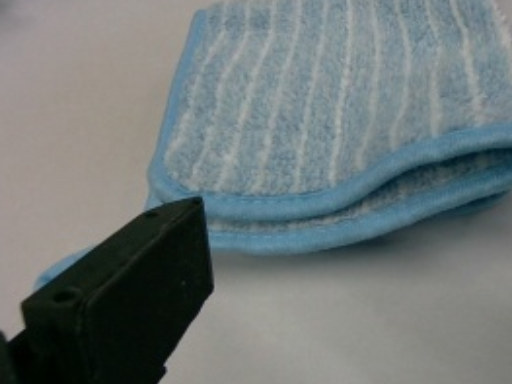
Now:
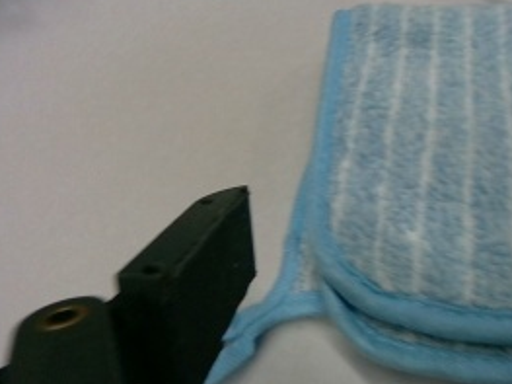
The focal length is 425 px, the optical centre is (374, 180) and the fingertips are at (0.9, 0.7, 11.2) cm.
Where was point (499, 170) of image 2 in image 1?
[299, 103]
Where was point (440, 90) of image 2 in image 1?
[268, 55]
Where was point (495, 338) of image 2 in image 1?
[274, 215]
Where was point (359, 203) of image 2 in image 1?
[190, 140]
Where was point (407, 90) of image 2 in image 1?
[242, 59]
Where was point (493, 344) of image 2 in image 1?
[275, 220]
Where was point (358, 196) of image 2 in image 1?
[191, 136]
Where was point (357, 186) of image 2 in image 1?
[192, 130]
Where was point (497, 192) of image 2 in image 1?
[294, 118]
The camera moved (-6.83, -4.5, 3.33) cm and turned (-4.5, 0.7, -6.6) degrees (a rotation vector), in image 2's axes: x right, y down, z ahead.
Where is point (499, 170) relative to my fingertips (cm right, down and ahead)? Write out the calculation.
Same point in image 1: (299, 103)
Lens distortion: small
With the camera's turn undone = (299, 103) rotated by (4.5, -0.7, 6.6) degrees = (304, 59)
Shift in x = 304 - 499 = -195 px
Pixels from centre = 304 - 374 = -70 px
Depth = (focal length · move right - pixels from centre · move ahead) / shift = (425 · (-6.83) - (-70) · 3.33) / (-195) = (-2902.75 - (-233.1)) / (-195) = -2669.65 / (-195) = 13.7 cm
Right of the camera = (x - centre x) · depth / focal length = (499 - 374) · 13.7 / 425 = 4.0 cm
Down from the camera = (y - centre y) · depth / focal length = (170 - 180) · 13.7 / 425 = -0.3 cm
From the fingertips = (right, down, depth) - fingertips = (4.0, -0.3, 13.7) - (0.9, 0.7, 11.2) = (3.1, -1.0, 2.5) cm
Between the fingers? no
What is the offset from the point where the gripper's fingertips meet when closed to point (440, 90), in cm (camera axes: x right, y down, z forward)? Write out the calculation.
Same point in image 1: (268, 55)
Lens distortion: small
With the camera's turn undone = (268, 55) rotated by (4.5, -0.7, 6.6) degrees = (277, 5)
Shift in x = 277 - 440 = -163 px
Pixels from centre = 277 - 374 = -97 px
Depth = (focal length · move right - pixels from centre · move ahead) / shift = (425 · (-6.83) - (-97) · 3.33) / (-163) = (-2902.75 - (-323.01)) / (-163) = -2579.74 / (-163) = 15.8 cm
Right of the camera = (x - centre x) · depth / focal length = (440 - 374) · 15.8 / 425 = 2.5 cm
Down from the camera = (y - centre y) · depth / focal length = (90 - 180) · 15.8 / 425 = -3.3 cm
From the fingertips = (right, down, depth) - fingertips = (2.5, -3.3, 15.8) - (0.9, 0.7, 11.2) = (1.6, -4.0, 4.6) cm
Between the fingers? no
